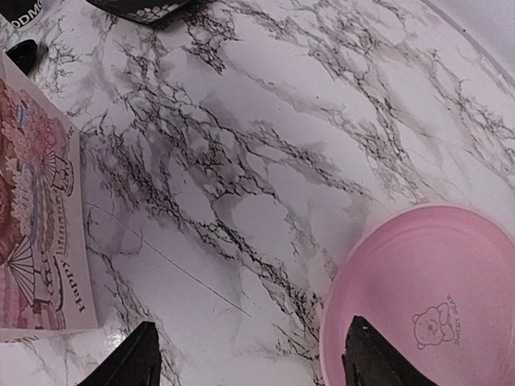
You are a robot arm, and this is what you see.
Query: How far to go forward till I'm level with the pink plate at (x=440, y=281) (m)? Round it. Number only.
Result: 0.10
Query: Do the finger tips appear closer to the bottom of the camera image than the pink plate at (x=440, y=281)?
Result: Yep
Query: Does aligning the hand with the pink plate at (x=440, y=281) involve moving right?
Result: Yep
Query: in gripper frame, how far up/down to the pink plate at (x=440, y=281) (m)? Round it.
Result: 0.09 down
